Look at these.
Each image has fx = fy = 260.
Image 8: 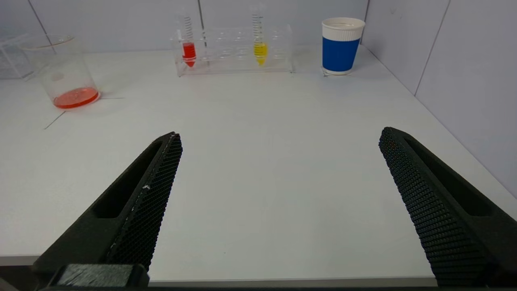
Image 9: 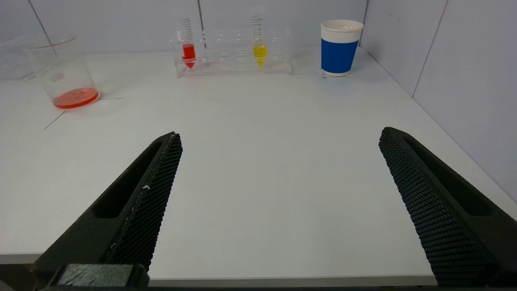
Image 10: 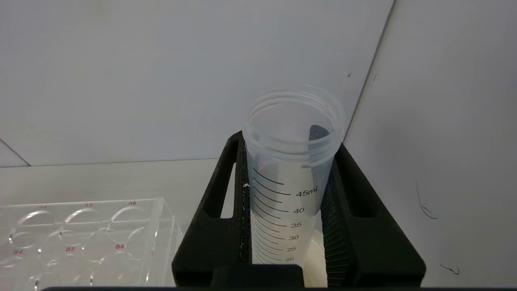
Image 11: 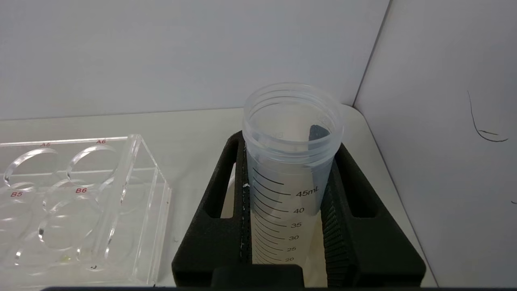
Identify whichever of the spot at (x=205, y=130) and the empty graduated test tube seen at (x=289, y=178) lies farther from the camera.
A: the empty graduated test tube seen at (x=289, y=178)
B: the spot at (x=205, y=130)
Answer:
B: the spot at (x=205, y=130)
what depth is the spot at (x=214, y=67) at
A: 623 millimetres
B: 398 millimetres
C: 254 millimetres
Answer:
C: 254 millimetres
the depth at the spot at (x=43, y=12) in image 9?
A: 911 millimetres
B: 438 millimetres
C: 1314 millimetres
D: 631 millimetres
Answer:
D: 631 millimetres
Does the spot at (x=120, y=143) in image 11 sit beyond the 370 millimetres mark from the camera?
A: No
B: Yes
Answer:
A: No
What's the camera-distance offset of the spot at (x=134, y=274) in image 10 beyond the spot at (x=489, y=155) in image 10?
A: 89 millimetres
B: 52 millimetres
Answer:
B: 52 millimetres
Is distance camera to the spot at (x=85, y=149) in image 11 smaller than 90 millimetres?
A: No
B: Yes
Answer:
A: No
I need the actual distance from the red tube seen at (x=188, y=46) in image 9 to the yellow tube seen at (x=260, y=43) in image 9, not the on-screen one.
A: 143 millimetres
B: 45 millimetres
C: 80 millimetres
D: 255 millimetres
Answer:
A: 143 millimetres
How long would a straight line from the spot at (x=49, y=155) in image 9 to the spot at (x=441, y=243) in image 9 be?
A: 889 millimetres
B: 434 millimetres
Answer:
B: 434 millimetres
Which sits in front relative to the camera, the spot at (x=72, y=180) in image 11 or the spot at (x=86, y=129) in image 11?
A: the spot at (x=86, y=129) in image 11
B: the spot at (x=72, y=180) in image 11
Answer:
B: the spot at (x=72, y=180) in image 11
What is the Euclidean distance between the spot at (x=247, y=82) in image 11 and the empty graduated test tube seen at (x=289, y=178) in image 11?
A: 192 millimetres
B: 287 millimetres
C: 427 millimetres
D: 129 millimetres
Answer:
A: 192 millimetres
